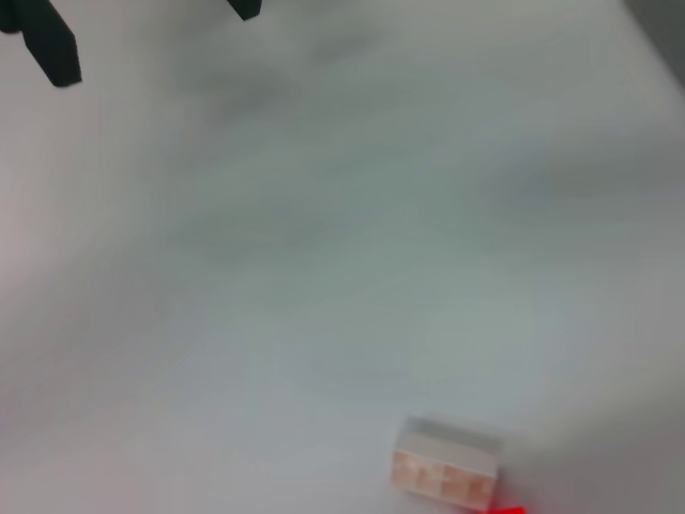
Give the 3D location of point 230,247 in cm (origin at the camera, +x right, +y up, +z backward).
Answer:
(-4.8, 0.5, -26.5)

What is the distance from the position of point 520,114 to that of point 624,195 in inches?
2.16

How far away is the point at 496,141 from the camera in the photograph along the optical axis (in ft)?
0.880

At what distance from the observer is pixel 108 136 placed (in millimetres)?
305

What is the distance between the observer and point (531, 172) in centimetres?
25.9

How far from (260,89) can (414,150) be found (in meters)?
0.082

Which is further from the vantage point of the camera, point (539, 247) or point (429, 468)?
point (539, 247)

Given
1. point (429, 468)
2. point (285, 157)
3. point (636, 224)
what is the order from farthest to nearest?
point (285, 157), point (636, 224), point (429, 468)

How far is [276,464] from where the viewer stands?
0.726 ft

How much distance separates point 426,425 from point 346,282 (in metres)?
0.062

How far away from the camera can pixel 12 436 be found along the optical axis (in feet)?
0.794

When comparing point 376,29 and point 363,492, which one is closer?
point 363,492

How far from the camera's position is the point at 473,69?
0.288 meters

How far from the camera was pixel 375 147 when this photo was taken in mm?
277

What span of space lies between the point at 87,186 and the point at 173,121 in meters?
0.049

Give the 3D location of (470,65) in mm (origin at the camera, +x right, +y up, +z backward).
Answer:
(54, 86, -289)

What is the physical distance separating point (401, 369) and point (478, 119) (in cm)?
11.4

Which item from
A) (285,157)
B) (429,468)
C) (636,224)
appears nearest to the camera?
(429,468)

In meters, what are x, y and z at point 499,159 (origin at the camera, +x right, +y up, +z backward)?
(0.061, 0.041, -0.264)

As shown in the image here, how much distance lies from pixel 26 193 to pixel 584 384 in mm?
249

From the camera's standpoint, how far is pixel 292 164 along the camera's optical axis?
0.280m

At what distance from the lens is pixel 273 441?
225 millimetres
